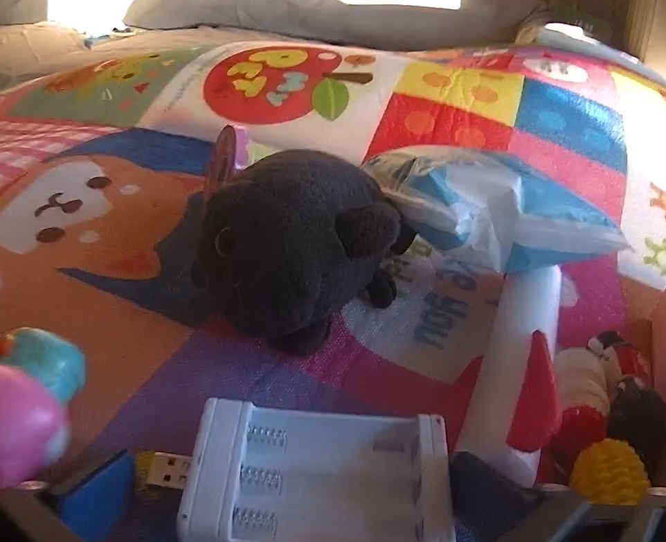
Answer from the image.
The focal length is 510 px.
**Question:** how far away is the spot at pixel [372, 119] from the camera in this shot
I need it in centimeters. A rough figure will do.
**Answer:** The estimated depth of the spot at pixel [372, 119] from the camera is 39 centimeters.

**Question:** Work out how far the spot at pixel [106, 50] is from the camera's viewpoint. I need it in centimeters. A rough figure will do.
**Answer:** The camera sees the spot at pixel [106, 50] at a depth of 107 centimeters.

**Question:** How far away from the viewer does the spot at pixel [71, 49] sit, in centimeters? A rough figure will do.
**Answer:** Relative to the camera, the spot at pixel [71, 49] sits at a depth of 111 centimeters.

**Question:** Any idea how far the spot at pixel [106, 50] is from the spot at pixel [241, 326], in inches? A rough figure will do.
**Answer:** The vector from the spot at pixel [106, 50] to the spot at pixel [241, 326] has a length of 45 inches.

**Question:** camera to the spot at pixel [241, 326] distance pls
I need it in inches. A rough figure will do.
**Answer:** From the lens, the spot at pixel [241, 326] is about 8 inches away.

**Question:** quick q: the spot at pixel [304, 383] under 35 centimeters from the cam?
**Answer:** Yes

